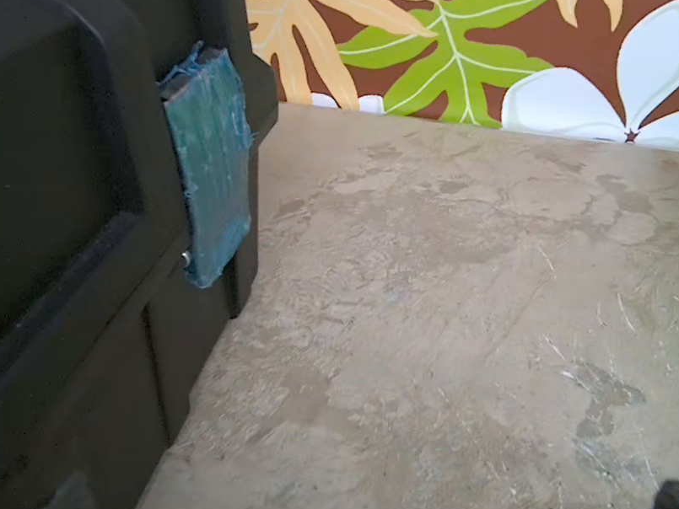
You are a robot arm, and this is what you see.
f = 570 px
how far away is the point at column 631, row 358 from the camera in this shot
27.9 cm
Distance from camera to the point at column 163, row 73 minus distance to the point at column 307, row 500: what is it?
-5.3 cm
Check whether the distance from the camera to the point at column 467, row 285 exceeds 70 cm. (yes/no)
no
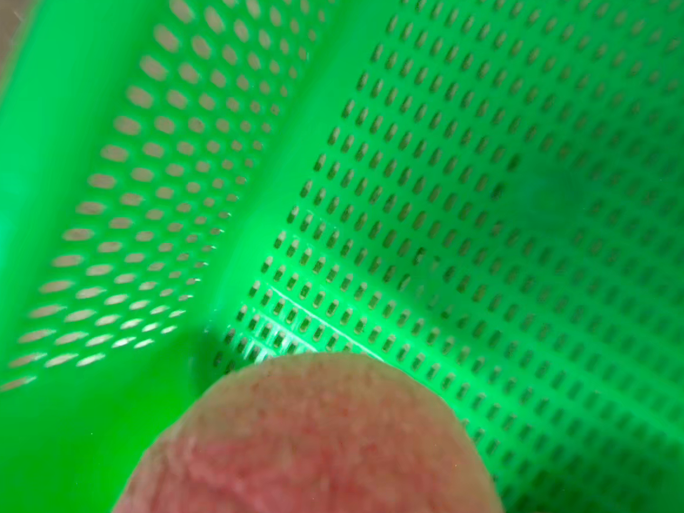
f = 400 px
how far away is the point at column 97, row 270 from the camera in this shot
10.6 cm
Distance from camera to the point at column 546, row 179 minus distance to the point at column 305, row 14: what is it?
2.6 cm
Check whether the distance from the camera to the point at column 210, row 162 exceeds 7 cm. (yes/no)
yes
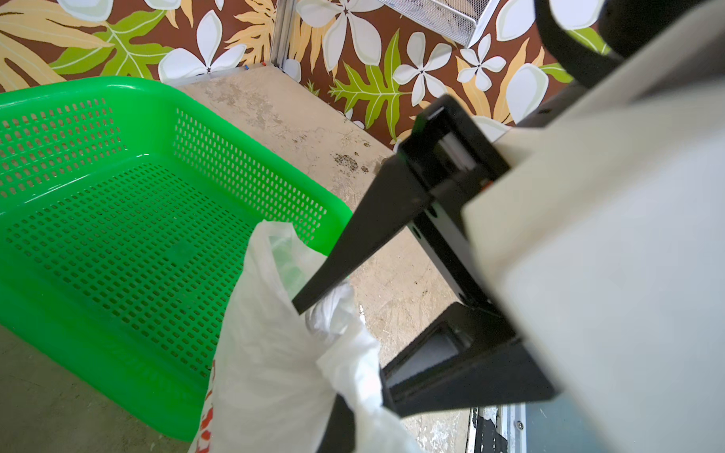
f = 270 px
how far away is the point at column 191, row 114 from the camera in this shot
36.0 cm
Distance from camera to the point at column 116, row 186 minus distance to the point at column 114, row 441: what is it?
11.8 cm
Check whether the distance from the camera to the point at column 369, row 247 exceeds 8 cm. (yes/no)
yes
